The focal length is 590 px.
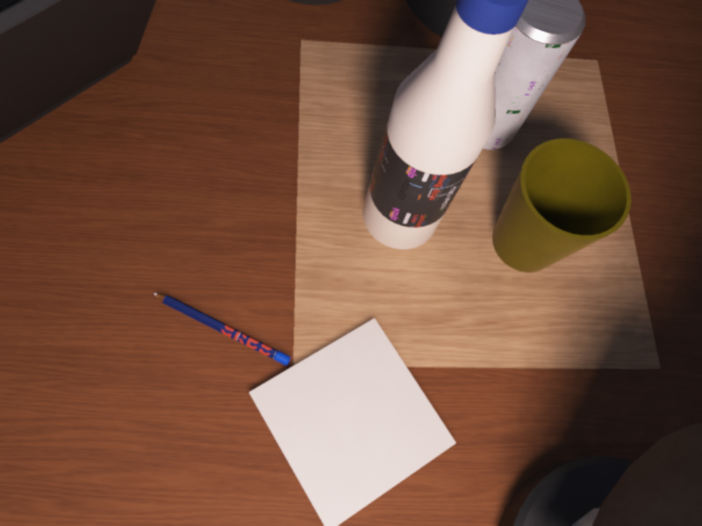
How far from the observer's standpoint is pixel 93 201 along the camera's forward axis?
1.472 ft

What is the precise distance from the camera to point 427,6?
1.737 ft

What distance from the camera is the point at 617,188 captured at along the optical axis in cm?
40.3

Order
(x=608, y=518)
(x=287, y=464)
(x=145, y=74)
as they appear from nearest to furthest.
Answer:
(x=608, y=518) < (x=287, y=464) < (x=145, y=74)

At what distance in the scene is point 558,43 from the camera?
0.382m

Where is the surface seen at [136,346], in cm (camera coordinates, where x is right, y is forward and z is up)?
(-14.9, 41.3, -5.8)

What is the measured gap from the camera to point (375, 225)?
445 mm

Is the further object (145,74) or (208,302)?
(145,74)

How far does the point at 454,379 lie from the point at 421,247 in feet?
0.339

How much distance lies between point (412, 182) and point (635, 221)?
237 mm

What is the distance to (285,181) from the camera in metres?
0.473

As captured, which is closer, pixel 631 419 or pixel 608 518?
pixel 608 518

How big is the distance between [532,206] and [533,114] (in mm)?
174

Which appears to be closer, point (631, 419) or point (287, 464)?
point (287, 464)

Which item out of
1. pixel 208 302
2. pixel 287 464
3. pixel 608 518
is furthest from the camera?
pixel 208 302

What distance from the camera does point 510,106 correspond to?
443 millimetres

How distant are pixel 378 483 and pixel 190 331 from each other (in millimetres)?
166

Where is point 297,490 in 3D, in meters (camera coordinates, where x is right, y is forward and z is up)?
(-0.035, 0.390, -0.149)

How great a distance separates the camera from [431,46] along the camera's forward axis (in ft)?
1.772

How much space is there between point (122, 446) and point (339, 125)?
0.293 meters

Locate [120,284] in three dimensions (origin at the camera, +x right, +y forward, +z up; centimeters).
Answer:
(-16.6, 42.7, -1.5)

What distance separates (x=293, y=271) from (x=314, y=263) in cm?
1.7

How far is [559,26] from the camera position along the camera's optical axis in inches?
15.04
